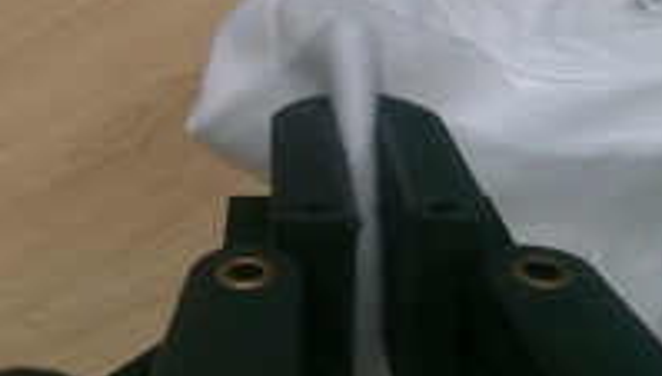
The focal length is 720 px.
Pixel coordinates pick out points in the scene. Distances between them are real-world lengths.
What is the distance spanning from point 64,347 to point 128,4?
15.1 centimetres

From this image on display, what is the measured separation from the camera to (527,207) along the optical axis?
127 millimetres

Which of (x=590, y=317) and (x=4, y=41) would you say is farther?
(x=4, y=41)

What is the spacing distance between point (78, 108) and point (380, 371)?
0.212 metres

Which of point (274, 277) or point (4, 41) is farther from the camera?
point (4, 41)

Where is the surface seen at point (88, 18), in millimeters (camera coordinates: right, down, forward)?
(-103, -72, 294)

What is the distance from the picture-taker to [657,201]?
4.75 inches

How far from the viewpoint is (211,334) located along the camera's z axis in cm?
6.3

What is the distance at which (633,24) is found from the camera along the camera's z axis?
15.8cm

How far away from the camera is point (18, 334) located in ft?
0.717

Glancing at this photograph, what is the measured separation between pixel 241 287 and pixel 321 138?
0.029 meters

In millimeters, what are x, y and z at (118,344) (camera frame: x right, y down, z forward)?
(-64, 47, 219)

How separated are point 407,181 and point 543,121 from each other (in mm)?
56

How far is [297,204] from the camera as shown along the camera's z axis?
0.079 m

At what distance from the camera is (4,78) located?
27.4 cm

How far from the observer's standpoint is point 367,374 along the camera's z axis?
0.089m

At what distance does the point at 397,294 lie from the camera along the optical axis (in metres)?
0.084

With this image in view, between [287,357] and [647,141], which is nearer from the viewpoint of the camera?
[287,357]

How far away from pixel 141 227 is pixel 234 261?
0.177 metres

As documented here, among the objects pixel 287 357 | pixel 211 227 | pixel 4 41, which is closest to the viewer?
pixel 287 357

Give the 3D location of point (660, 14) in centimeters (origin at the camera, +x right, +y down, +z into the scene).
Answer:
(7.2, -3.8, 16.2)

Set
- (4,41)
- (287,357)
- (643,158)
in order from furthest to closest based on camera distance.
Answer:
1. (4,41)
2. (643,158)
3. (287,357)
